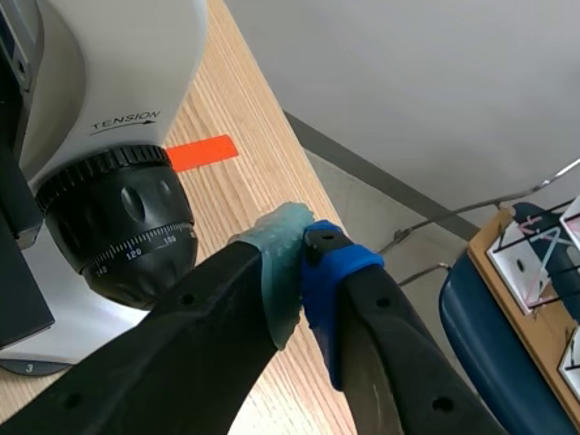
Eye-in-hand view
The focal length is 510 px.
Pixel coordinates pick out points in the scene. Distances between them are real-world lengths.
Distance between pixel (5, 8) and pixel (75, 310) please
15.6 cm
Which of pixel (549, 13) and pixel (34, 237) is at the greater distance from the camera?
pixel (549, 13)
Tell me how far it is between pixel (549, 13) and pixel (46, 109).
101.9 cm
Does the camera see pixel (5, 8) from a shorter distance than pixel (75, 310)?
yes
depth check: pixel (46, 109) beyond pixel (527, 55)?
no
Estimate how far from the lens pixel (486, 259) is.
97.0 cm
